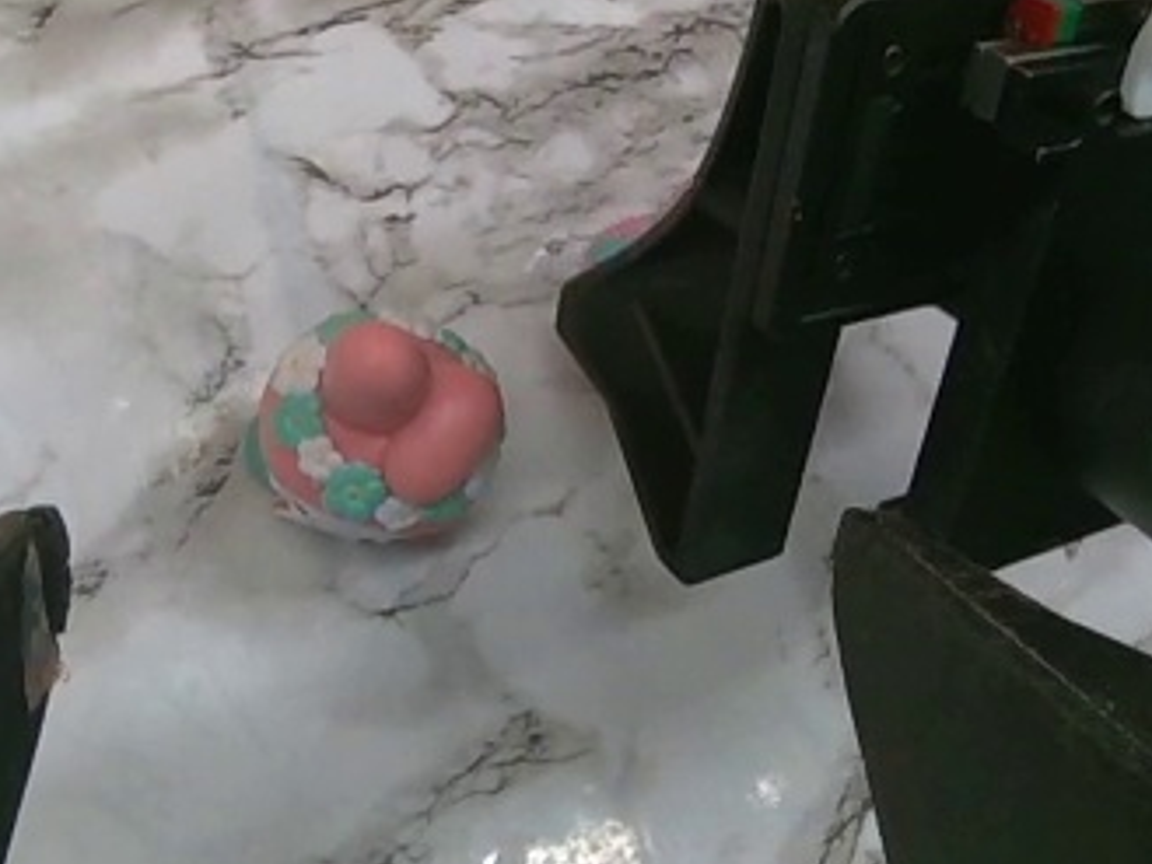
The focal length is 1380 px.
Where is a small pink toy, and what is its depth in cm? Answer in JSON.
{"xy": [372, 445], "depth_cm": 23.2}
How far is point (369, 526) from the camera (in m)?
0.24
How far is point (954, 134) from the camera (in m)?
0.19
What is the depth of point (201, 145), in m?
0.29
